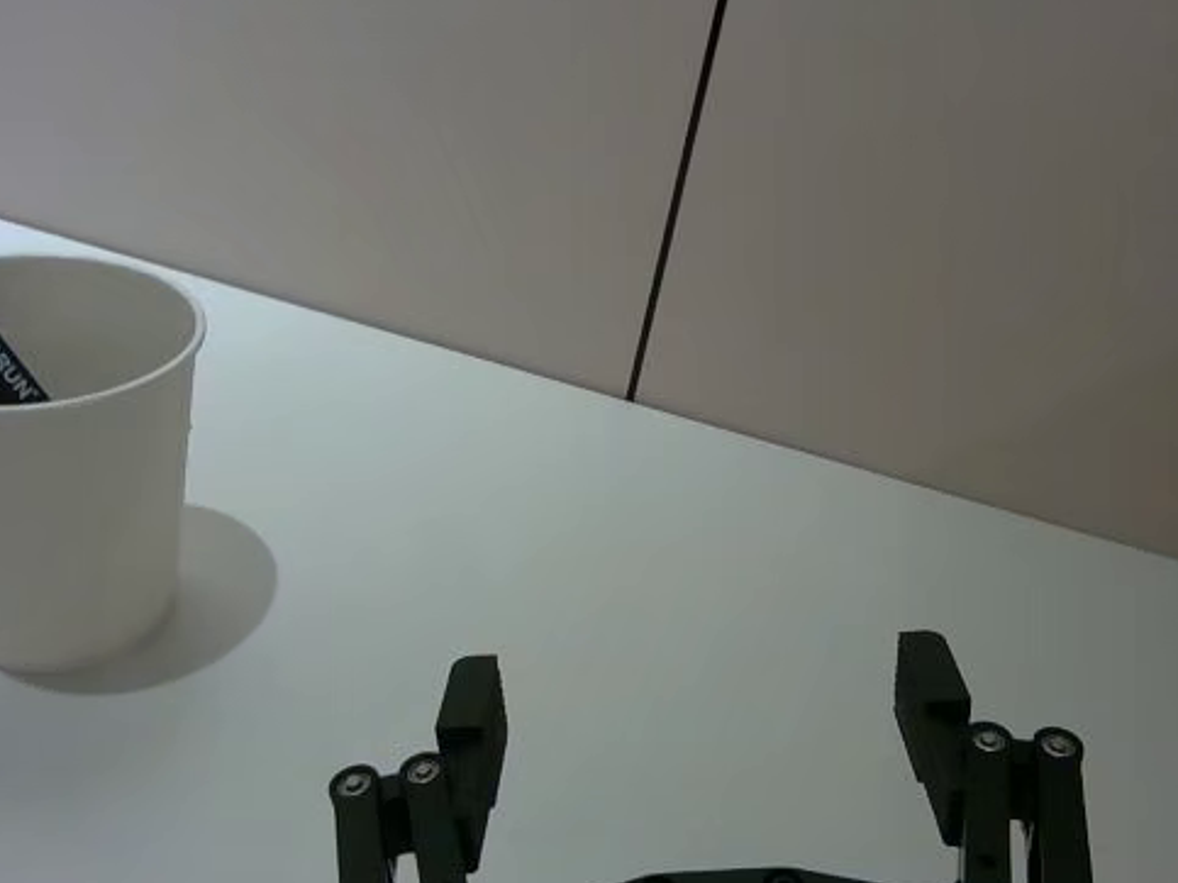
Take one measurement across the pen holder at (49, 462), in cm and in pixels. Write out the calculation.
Real span ≈ 13.2 cm
Edges: (17, 671), (63, 256)
Span in pixels = √((63 − 17)² + (671 − 256)²) = 418 px
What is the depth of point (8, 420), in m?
0.238
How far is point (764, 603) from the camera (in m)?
0.413
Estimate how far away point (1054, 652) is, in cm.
42.8
